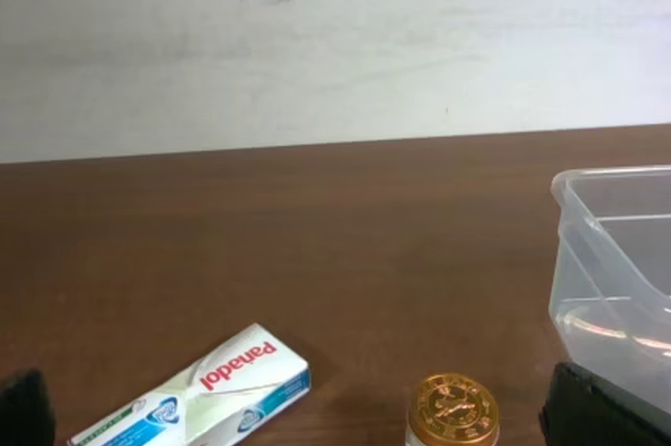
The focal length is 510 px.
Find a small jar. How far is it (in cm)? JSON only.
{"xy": [453, 418], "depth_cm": 22.4}
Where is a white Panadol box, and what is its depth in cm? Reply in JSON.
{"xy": [161, 438], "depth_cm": 24.7}
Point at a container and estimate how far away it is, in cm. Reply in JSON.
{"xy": [659, 226], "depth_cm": 32.1}
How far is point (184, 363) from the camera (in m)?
0.334
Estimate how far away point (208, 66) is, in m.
0.585
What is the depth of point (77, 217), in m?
0.512
